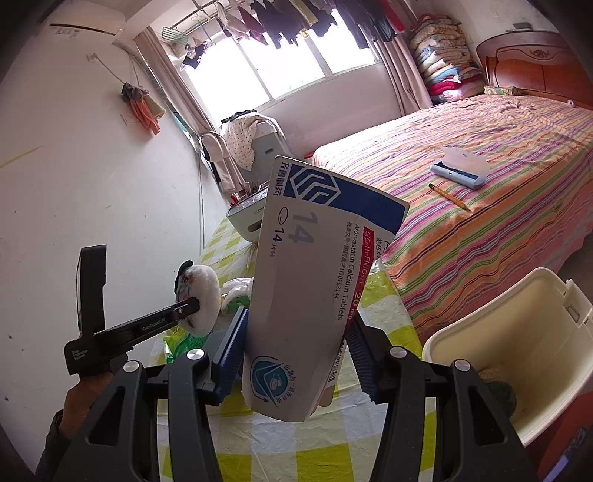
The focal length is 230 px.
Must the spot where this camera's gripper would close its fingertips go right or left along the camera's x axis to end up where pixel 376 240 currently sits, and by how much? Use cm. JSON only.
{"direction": "right", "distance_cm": 3.7}

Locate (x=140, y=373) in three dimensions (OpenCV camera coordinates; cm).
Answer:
(-5.6, 4.4, 5.9)

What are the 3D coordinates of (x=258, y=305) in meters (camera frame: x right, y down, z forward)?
(-0.017, 0.024, 0.100)

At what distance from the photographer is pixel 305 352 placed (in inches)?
3.85

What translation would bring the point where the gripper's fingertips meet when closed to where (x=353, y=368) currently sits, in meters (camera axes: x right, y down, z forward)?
(0.063, 0.095, 0.101)

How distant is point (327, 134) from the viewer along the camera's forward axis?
2.474 meters

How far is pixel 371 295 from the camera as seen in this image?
0.306m

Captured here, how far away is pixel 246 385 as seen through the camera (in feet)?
0.331

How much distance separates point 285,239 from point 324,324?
42mm

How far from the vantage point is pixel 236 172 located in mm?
1794

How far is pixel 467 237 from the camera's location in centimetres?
31.1

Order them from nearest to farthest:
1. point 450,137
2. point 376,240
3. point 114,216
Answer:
point 376,240 < point 450,137 < point 114,216

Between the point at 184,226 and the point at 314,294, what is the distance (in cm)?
119.9

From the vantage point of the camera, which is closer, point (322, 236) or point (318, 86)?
point (322, 236)

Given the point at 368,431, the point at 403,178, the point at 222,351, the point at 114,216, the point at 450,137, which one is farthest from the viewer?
the point at 114,216

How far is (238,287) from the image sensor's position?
1.279 ft

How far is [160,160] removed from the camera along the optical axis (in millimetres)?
1081

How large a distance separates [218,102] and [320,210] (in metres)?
2.906

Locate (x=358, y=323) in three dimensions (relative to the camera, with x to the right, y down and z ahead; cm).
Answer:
(2.8, 3.3, 9.8)

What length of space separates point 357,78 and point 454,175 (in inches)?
102.64

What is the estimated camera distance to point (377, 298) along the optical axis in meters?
0.296

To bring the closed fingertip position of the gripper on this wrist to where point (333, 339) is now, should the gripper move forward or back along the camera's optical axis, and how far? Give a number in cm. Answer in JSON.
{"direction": "back", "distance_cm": 3.0}

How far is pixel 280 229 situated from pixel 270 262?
15 mm

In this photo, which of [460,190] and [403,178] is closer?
[460,190]

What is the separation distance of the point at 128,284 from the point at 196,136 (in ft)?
4.493

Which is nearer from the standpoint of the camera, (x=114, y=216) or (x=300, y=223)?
(x=300, y=223)

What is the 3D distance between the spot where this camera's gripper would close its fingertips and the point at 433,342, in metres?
0.166
